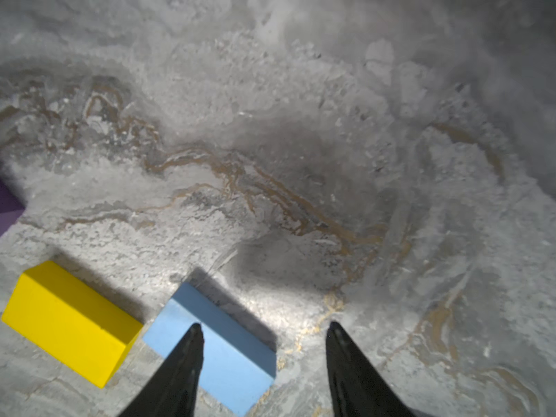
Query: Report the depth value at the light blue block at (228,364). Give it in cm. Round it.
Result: 11 cm
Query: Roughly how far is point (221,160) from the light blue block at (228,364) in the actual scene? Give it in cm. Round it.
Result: 9 cm
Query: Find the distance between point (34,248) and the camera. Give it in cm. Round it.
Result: 12 cm
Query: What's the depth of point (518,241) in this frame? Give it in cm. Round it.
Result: 11 cm
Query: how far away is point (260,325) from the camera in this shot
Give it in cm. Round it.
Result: 12 cm
